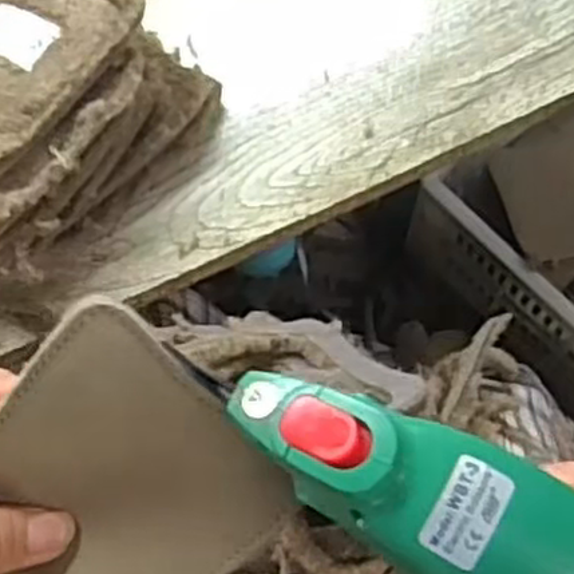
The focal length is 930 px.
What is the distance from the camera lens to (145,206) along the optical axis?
18.26 inches

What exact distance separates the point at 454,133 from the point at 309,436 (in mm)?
291

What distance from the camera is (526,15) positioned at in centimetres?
52.5

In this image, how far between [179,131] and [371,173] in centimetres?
9.9

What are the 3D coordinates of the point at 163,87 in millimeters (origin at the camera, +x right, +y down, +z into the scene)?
(-61, -99, 462)

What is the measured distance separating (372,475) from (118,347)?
0.260 ft

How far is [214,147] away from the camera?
1.581 feet

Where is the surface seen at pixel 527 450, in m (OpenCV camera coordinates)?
(0.132, 0.090, 0.511)

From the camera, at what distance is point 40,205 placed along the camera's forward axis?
0.407 m

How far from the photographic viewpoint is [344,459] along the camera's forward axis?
231 mm

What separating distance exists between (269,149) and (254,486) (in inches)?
9.75

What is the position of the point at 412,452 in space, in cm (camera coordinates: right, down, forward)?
(3.1, 4.2, 23.2)

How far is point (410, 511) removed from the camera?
0.230m

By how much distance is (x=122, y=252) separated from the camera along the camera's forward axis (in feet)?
1.494

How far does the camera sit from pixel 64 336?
25.9cm

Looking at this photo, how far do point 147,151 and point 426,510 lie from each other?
27.4cm

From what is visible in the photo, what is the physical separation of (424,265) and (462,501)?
78.4 cm

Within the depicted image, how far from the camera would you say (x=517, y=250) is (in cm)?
84.2
